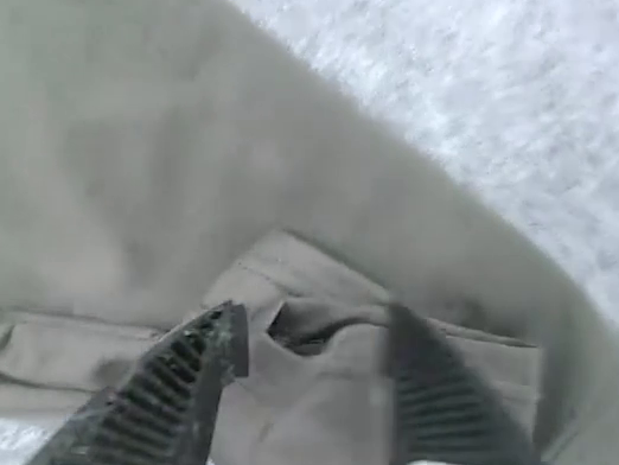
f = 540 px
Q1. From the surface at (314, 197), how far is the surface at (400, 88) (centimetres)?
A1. 5.1 centimetres

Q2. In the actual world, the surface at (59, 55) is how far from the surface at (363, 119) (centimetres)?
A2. 9.5 centimetres

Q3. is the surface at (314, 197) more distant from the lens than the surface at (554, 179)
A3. no

